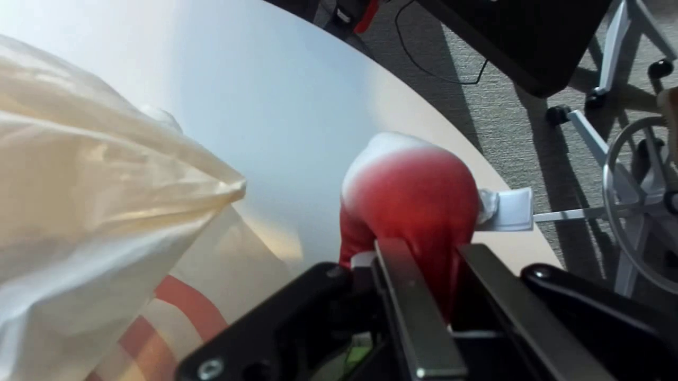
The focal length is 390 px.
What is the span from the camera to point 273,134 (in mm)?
324

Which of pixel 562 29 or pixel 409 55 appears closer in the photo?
pixel 562 29

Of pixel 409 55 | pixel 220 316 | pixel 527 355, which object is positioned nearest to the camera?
pixel 527 355

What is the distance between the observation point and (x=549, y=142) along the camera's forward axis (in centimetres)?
136.5

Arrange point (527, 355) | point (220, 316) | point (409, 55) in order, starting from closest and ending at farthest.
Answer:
point (527, 355)
point (220, 316)
point (409, 55)

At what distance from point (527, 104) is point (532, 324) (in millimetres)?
1475

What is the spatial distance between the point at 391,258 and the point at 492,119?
1349mm

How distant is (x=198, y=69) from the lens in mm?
319

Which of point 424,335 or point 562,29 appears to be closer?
point 424,335

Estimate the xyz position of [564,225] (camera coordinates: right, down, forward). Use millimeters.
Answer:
(739, 107, 1282)

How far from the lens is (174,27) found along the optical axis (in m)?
0.320

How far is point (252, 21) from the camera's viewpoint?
336 millimetres

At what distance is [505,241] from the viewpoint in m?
0.352

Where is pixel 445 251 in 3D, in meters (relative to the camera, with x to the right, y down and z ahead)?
(0.036, 0.020, 0.133)

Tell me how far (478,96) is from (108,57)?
4.098ft

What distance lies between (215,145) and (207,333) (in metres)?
0.144

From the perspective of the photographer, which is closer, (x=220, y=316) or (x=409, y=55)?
(x=220, y=316)

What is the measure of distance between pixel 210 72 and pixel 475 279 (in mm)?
285

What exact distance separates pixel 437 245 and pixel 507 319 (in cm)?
4.5

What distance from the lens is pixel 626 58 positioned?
4.844 feet

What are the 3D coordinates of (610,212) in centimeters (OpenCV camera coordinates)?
(80.6, 5.9, 116.3)

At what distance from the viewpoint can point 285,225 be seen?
31.4 centimetres

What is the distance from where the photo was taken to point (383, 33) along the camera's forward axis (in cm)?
129.6
